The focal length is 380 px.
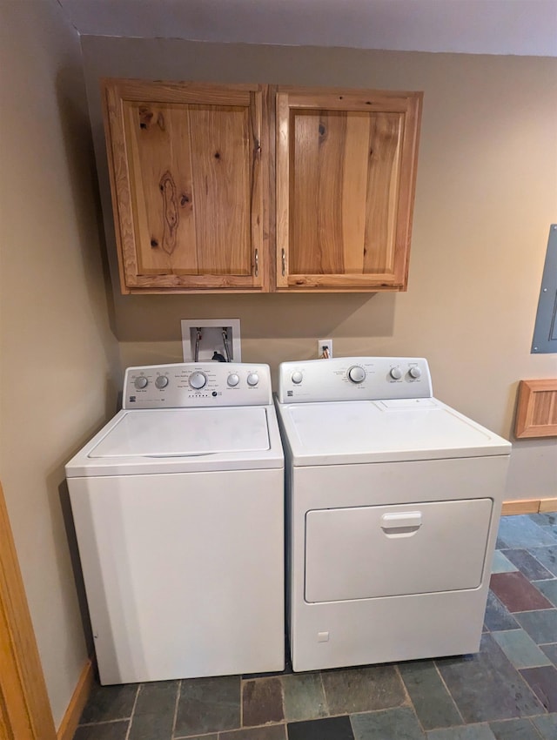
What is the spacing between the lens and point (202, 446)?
122 centimetres

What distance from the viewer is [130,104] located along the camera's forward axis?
1269 millimetres

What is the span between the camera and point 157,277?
1422 mm

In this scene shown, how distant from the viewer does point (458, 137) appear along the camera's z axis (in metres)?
1.69

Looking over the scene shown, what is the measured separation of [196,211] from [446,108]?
1.22 metres

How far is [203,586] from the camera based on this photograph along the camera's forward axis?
1231mm

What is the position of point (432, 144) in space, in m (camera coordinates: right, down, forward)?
(0.69, -1.01, 1.69)

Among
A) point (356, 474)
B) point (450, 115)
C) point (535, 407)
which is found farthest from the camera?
point (535, 407)

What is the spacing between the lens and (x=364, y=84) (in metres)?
1.60

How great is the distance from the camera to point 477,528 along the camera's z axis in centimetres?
127

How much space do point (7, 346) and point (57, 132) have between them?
817 mm

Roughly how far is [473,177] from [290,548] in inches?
70.5

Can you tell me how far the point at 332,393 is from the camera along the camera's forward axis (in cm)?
164

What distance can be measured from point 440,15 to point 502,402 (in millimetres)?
1748

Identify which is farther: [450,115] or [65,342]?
[450,115]

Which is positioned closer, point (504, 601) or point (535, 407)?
point (504, 601)

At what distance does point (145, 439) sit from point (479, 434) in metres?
1.14

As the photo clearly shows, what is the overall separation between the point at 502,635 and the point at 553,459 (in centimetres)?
111

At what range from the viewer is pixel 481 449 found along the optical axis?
1201 mm

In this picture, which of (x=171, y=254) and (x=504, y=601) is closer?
(x=171, y=254)

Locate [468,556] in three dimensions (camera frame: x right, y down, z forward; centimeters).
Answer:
(65, 64, 129)

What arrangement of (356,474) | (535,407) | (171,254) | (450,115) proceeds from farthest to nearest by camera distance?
(535,407)
(450,115)
(171,254)
(356,474)

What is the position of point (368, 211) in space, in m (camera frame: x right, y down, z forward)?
(0.34, -0.61, 1.44)
